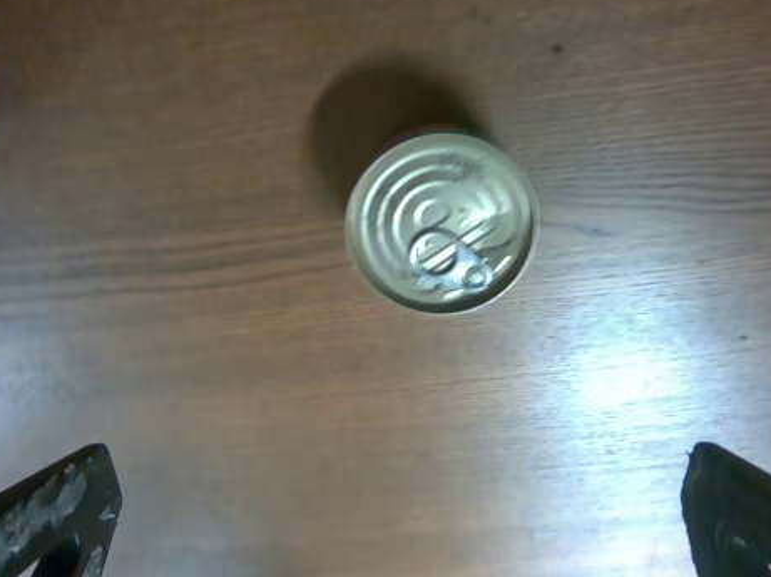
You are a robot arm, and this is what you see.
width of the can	7cm
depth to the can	22cm
